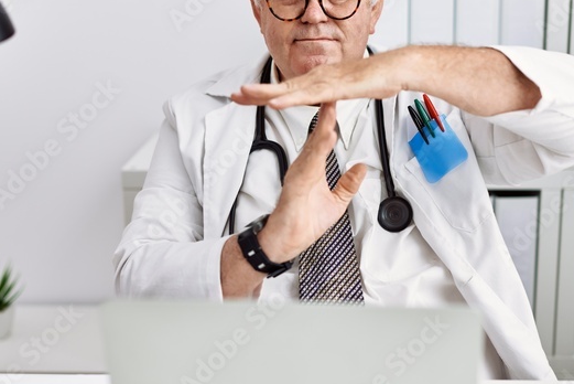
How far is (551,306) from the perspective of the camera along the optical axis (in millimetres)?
2228

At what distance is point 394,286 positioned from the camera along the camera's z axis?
4.69 ft

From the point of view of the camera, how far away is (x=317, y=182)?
1.19 meters

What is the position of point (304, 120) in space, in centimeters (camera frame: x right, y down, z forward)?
(3, -12, 153)

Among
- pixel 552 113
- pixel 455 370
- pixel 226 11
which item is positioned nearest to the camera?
pixel 455 370

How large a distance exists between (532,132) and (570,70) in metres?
0.10

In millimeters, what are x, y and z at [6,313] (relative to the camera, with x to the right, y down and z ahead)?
(-748, 324, 2374)

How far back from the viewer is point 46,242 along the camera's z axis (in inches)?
101

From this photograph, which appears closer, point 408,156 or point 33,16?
point 408,156

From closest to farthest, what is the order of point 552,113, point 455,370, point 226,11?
point 455,370
point 552,113
point 226,11

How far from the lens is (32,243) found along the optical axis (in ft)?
8.45

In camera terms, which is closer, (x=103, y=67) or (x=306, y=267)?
(x=306, y=267)

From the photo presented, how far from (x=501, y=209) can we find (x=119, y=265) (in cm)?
111

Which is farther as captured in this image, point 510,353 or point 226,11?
point 226,11

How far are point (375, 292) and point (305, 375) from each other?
2.18ft

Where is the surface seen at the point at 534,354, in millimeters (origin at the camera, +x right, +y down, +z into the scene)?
(388, 254, 1386)

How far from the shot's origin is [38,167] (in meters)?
2.52

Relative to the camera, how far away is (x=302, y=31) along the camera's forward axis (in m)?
1.46

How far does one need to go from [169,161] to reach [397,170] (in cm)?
40

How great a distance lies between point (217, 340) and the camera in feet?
2.51

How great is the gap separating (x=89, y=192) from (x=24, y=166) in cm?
20

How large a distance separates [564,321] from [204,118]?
1189mm

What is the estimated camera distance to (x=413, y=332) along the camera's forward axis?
0.75 m
